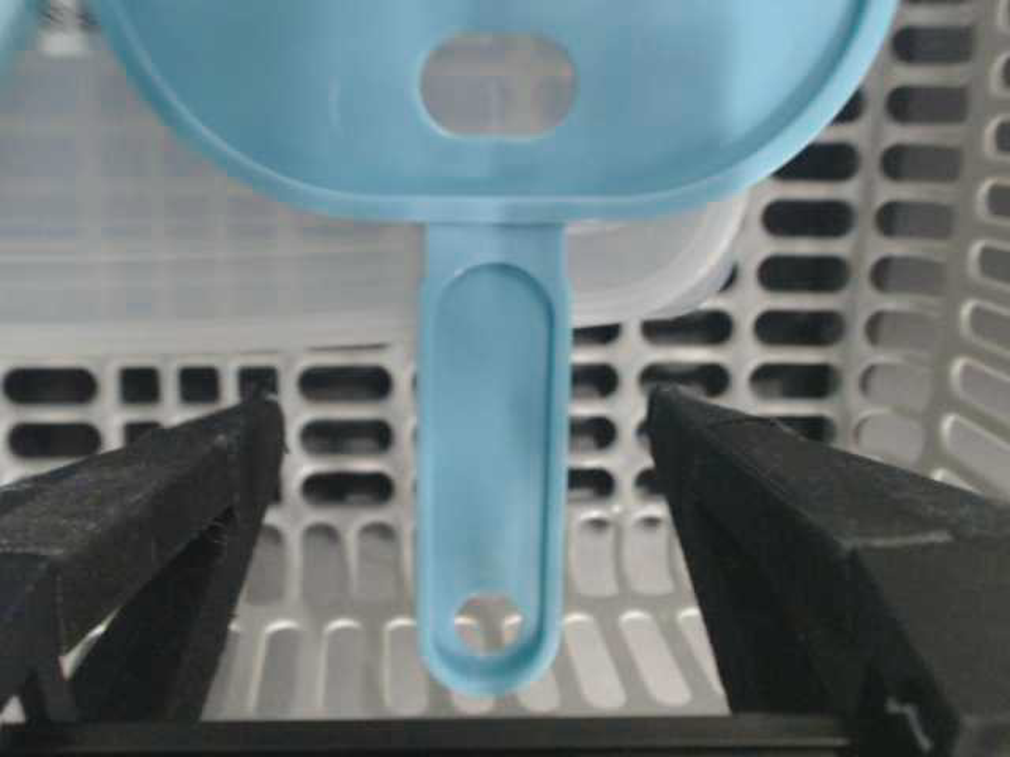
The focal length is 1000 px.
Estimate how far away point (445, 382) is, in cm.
15.9
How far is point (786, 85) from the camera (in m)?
0.151
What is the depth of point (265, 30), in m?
0.149
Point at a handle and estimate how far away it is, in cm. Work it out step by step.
Location: (496, 322)
Edges: (490, 694), (497, 226)
Span in the image = √((497 − 490)² + (694 − 226)²) = 468 px
Real span ≈ 7.8 cm
Depth = focal length × real span / span in the image = 1000 × 7.8 / 468 = 16.7 cm
